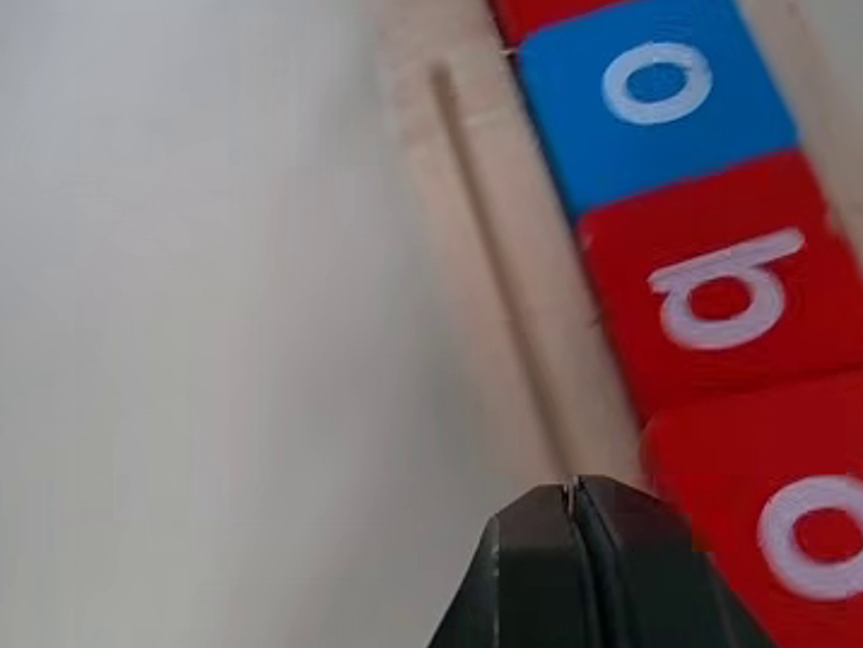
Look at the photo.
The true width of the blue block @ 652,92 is 31 mm.
